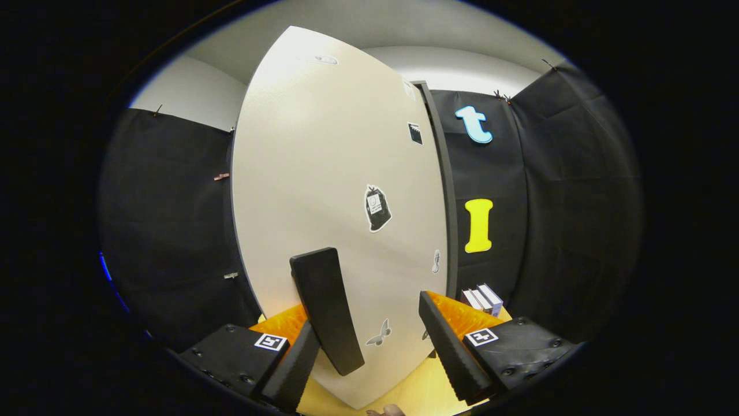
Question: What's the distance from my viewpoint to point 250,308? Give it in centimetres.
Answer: Close to 85.7cm.

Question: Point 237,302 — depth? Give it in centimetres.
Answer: Somewhere near 79.4cm.

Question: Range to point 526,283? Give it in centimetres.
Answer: I'd estimate 69.8cm.

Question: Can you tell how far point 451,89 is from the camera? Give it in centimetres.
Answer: The camera is 79.8cm from point 451,89.

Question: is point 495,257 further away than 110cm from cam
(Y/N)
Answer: N

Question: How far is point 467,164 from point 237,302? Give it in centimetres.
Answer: Approximately 153.6cm.

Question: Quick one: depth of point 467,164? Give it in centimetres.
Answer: Approximately 79.1cm.

